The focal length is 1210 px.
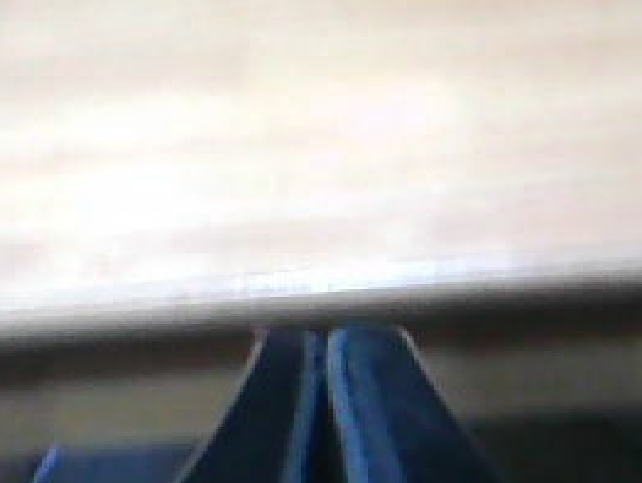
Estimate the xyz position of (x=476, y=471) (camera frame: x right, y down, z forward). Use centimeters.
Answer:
(1.1, 1.7, 9.0)

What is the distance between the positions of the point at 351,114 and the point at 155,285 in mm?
136

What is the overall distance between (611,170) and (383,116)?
0.11m

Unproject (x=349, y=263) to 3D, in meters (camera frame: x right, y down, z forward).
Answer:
(0.013, 0.009, 0.521)

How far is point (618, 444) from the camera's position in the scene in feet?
4.42

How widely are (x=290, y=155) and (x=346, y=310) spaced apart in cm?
9.2

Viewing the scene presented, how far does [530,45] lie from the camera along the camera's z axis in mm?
614

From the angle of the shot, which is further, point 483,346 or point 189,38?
point 189,38

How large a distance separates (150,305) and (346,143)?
125mm

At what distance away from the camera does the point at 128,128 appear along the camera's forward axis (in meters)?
0.61

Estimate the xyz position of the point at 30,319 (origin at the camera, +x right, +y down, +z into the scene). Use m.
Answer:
(-0.125, 0.033, 0.529)

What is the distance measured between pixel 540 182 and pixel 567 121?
4.5 centimetres

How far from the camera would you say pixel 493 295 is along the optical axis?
1.680 feet

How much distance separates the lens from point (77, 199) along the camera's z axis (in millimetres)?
575

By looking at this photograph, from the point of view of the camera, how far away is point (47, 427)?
602mm

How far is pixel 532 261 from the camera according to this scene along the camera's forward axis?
0.51 meters

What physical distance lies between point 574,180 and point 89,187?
228mm

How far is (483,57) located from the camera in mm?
611

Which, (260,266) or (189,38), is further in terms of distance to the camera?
(189,38)

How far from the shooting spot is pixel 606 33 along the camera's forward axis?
613 mm
